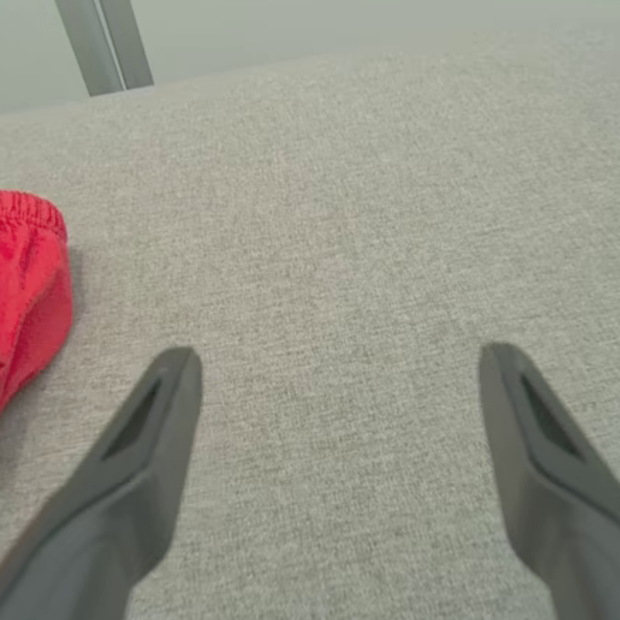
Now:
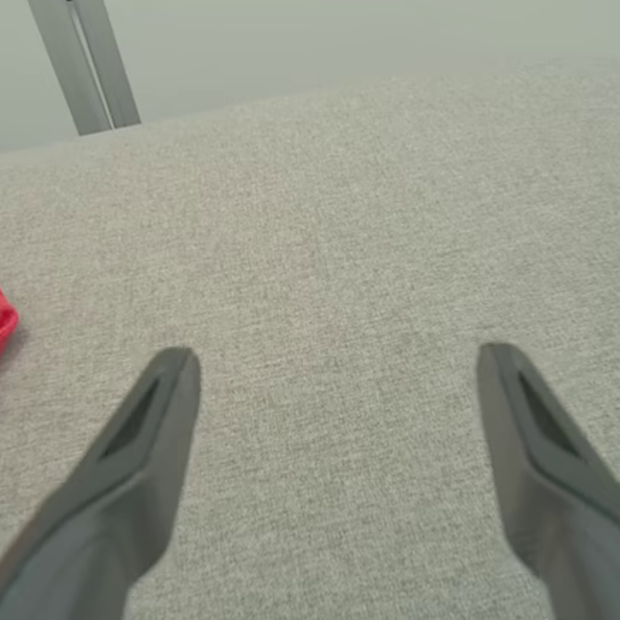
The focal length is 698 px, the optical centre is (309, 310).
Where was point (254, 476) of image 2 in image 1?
[274, 477]
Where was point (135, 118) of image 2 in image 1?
[147, 77]
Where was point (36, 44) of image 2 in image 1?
[46, 0]
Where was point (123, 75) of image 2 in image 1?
[136, 33]
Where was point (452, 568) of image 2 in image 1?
[495, 590]
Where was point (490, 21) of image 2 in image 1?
out of view
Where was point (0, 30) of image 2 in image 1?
out of view
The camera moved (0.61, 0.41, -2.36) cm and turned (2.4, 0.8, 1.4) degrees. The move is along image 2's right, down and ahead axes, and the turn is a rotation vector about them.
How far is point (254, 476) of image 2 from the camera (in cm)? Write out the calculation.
In image 1: (274, 477)
Lens distortion: small
Corrected for the turn = (274, 477) rotated by (-2.4, -0.8, -1.4) degrees = (268, 509)
Parallax in y = 509 - 476 = 33 px
Pixels from centre = 509 - 310 = 199 px
Depth = (focal length * move down - pixels from centre * move ahead) / parallax = (698 * 0.41 - 199 * (-2.36)) / 33 = (286.18 - (-469.64)) / 33 = 755.82 / 33 = 22.9 cm
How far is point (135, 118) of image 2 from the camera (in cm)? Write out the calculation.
In image 1: (147, 77)
Lens distortion: small
Corrected for the turn = (147, 77) rotated by (-2.4, -0.8, -1.4) degrees = (134, 112)
Parallax in y = 112 - 118 = -6 px, too small to triangulate
Depth ~ 81.7 cm
